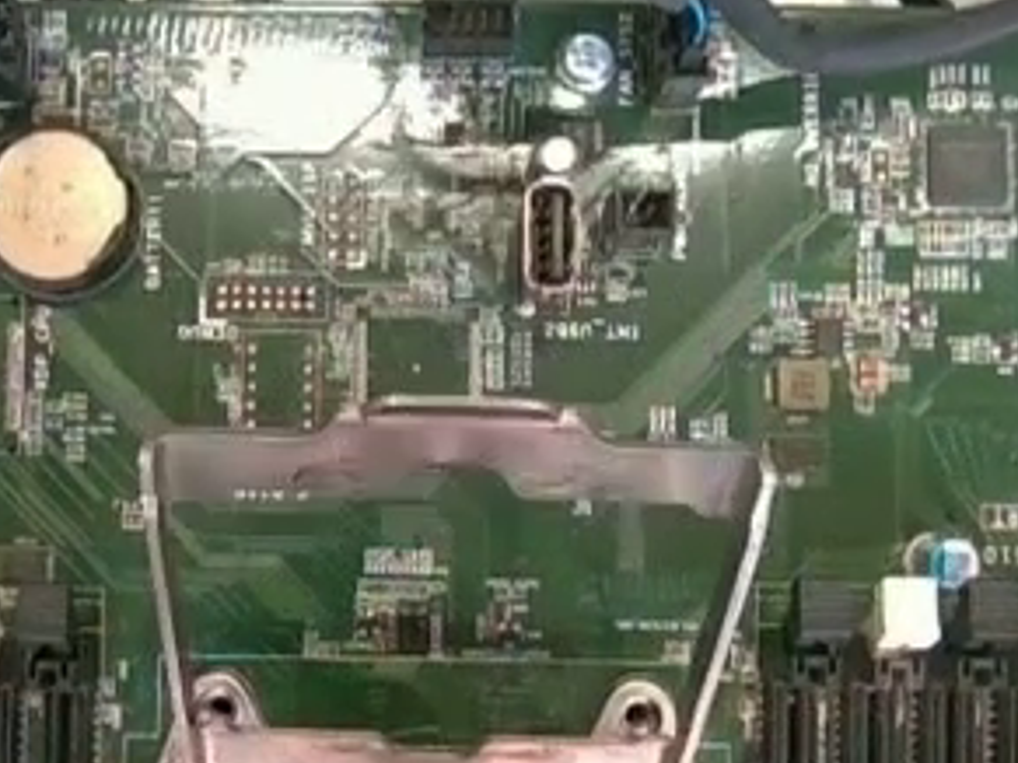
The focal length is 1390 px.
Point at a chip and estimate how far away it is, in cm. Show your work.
Location: (970, 152)
Endpoints: (925, 168), (1012, 168)
Apparent size = 1012 − 925 = 87 px
Actual size ≈ 1.2 cm
Depth = focal length × actual size / apparent size = 1390 × 1.2 / 87 = 19.2 cm
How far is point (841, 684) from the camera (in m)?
0.18
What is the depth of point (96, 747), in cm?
18.3
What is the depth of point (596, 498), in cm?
18.4
